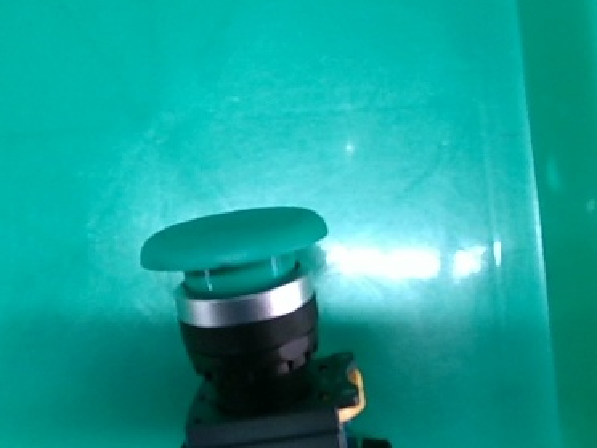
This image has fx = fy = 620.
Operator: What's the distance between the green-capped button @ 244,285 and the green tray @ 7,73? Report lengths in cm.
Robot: around 11.0 cm
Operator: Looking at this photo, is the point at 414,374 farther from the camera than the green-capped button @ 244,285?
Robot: yes
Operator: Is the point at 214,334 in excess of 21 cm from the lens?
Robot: no
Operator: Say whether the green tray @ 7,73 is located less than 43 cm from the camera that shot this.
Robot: yes
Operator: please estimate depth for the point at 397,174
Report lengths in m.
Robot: around 0.177 m
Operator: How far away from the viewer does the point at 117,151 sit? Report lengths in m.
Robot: around 0.181 m
